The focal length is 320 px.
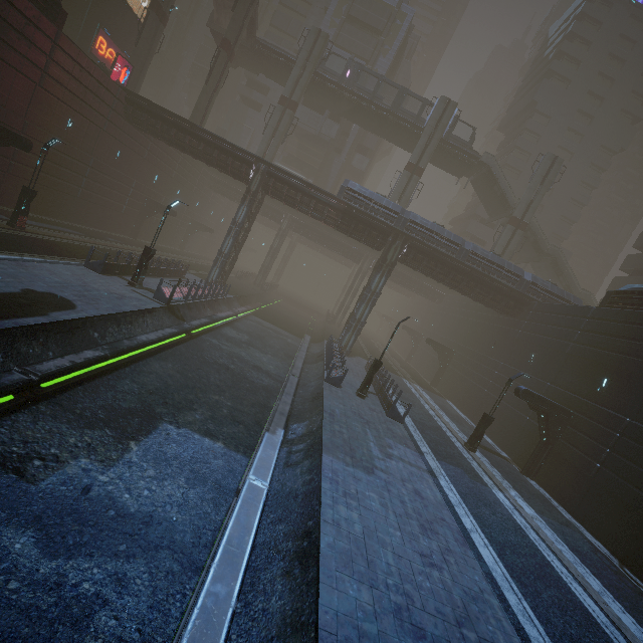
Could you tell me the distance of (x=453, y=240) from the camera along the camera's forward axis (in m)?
27.8

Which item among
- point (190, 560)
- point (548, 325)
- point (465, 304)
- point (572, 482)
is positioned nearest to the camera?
point (190, 560)

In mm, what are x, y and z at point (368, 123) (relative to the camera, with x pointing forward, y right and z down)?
(41781, 6071, -25787)

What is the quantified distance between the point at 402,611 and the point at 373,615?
0.80m

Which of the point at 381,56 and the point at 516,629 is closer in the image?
the point at 516,629

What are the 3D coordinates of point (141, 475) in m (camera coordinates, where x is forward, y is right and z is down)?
(7.95, -4.46, 3.81)

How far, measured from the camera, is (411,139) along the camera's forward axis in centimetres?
4053

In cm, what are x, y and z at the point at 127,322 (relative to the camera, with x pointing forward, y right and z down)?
(1467, -887, 2)

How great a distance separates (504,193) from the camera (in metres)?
39.4

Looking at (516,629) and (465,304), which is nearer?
(516,629)

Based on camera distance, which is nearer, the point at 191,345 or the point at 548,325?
the point at 191,345

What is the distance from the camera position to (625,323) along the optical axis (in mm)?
19344

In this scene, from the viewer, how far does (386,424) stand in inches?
666

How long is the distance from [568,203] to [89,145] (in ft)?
213

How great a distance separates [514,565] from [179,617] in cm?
987

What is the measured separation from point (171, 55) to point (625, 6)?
74.7m

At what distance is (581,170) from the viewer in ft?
168

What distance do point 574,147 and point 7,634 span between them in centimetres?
7176

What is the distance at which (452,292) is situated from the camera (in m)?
45.4

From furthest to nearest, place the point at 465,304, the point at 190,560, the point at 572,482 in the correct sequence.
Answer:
the point at 465,304, the point at 572,482, the point at 190,560

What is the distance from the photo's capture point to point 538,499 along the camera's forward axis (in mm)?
17000

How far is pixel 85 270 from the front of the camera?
17.4 m

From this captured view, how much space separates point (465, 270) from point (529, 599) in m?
24.0
